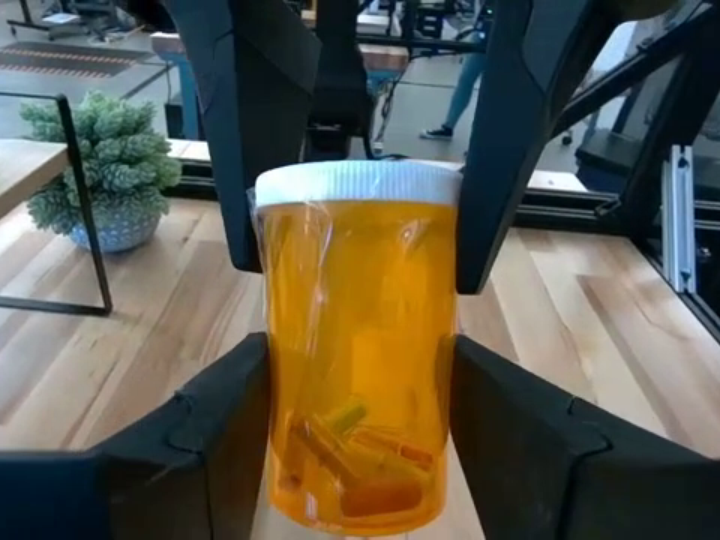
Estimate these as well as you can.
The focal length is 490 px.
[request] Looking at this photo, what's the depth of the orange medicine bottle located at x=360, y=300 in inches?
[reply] 3.5 in
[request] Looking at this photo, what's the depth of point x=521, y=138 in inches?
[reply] 3.7 in
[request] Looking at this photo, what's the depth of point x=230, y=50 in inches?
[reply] 4.0 in
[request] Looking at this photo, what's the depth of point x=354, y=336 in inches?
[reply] 3.5 in
